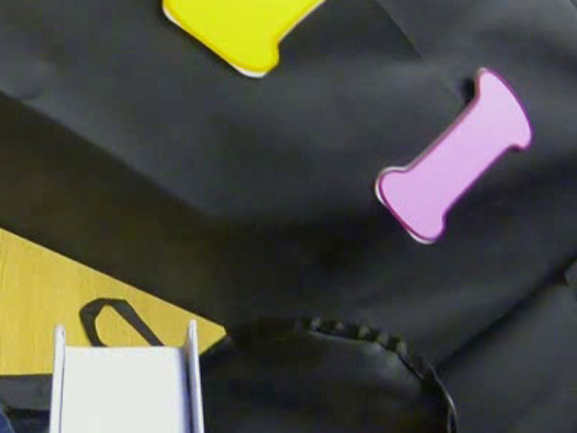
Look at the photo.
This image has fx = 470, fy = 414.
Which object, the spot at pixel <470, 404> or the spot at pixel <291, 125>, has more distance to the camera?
The spot at pixel <470, 404> sits farther back.
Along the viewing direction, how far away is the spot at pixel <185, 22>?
Close to 16.7 in.
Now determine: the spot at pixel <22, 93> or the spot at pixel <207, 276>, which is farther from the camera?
The spot at pixel <207, 276> is deeper.
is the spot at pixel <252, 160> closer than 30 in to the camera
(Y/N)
Y.
